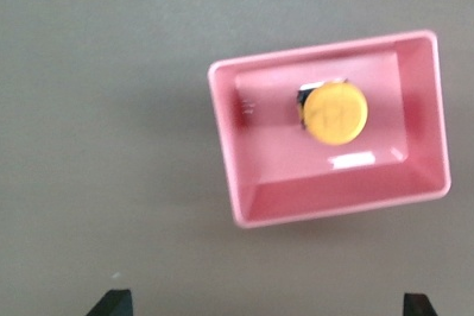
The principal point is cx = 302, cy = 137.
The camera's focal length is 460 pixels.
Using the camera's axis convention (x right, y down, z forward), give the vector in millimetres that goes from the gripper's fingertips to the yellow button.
31, -76, 116
